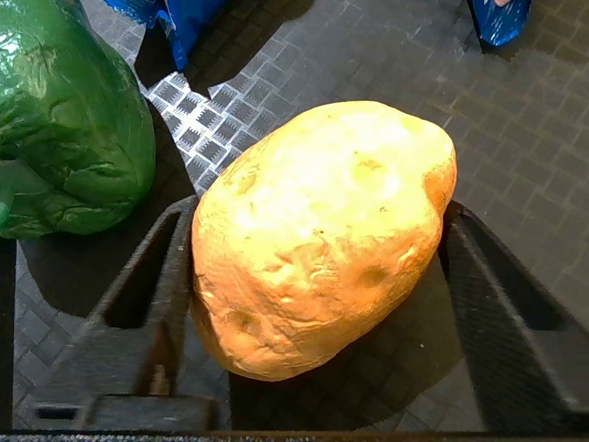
Operator: What is the depth value of the spot at 13,194? A rough figure will do. Answer in a sentence.
Robot: From where the picture was taken, the spot at 13,194 is about 0.12 m away.
Operator: What is the depth value of the spot at 277,393? A rough figure will do. Answer in a sentence.
Robot: From where the picture was taken, the spot at 277,393 is about 0.14 m away.
Operator: What is the depth value of the spot at 48,242? A rough figure will do. Answer in a sentence.
Robot: From where the picture was taken, the spot at 48,242 is about 0.16 m away.
Operator: What is the depth value of the spot at 567,292? A rough figure will do. Answer in a sentence.
Robot: From where the picture was taken, the spot at 567,292 is about 0.14 m away.
